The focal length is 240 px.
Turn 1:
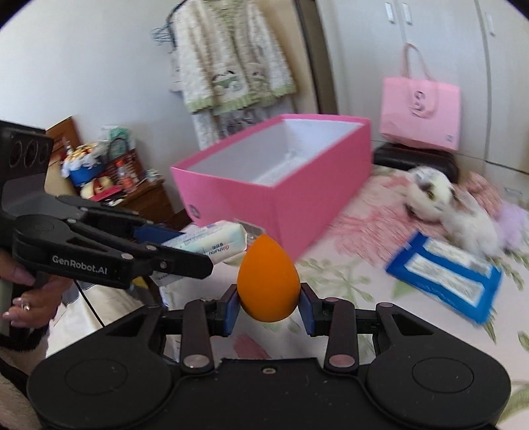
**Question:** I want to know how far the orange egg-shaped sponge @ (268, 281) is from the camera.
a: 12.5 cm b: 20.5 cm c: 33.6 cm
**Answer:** a: 12.5 cm

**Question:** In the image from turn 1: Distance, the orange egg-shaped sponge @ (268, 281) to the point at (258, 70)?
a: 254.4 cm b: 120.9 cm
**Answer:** b: 120.9 cm

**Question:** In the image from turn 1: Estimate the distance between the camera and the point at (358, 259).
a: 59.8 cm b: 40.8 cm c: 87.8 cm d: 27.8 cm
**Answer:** d: 27.8 cm

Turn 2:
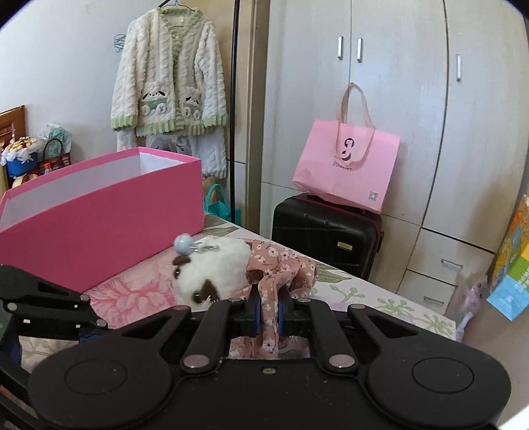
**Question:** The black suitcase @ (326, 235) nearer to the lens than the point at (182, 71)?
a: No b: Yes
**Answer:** b: Yes

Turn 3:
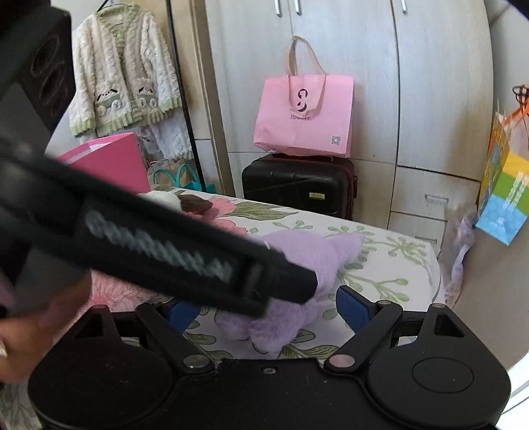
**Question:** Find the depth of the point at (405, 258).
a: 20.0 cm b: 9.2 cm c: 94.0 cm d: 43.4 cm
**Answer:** a: 20.0 cm

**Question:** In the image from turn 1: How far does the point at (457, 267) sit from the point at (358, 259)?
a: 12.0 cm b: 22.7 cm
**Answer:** a: 12.0 cm

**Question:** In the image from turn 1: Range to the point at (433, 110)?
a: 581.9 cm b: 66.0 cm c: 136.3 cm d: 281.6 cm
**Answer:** b: 66.0 cm

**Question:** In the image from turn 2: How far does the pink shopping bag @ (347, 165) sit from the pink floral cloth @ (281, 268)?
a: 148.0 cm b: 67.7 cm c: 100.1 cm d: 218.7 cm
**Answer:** b: 67.7 cm

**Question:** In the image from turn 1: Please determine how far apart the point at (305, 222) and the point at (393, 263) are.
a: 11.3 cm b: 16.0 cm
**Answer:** a: 11.3 cm

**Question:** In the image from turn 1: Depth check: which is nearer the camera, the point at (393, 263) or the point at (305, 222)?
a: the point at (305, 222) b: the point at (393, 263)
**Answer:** b: the point at (393, 263)

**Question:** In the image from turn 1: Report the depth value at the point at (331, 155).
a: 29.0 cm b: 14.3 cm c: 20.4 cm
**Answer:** a: 29.0 cm

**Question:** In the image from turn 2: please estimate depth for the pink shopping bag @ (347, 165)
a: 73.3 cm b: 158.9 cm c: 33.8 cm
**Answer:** a: 73.3 cm

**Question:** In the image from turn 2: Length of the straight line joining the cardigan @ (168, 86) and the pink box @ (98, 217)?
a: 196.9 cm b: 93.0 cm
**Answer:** b: 93.0 cm

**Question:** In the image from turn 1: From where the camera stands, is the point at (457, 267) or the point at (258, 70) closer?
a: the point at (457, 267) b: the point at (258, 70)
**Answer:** a: the point at (457, 267)

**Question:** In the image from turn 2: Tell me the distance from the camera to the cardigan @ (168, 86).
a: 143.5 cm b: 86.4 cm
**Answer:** b: 86.4 cm

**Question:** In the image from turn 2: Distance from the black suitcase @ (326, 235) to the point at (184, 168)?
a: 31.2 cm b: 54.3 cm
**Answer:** b: 54.3 cm

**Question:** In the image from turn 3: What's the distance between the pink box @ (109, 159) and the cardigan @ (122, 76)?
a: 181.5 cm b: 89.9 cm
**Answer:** b: 89.9 cm

